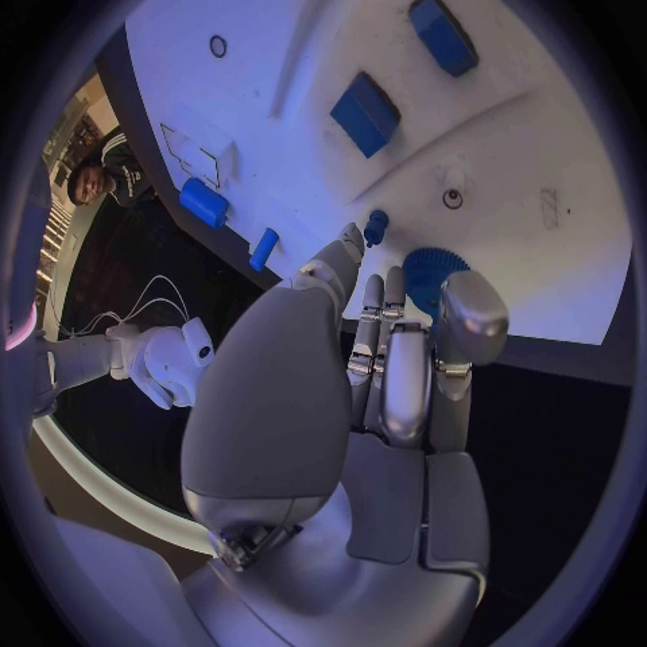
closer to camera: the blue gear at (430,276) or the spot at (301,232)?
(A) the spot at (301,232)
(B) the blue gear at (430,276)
B
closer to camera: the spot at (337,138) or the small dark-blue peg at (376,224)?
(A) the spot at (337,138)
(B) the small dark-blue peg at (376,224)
A
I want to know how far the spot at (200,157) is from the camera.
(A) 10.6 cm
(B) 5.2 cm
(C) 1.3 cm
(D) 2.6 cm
A
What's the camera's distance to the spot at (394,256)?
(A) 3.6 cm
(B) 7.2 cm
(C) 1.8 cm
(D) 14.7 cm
D
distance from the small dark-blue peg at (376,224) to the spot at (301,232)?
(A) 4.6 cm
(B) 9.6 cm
B
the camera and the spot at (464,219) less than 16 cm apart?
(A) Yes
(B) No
A
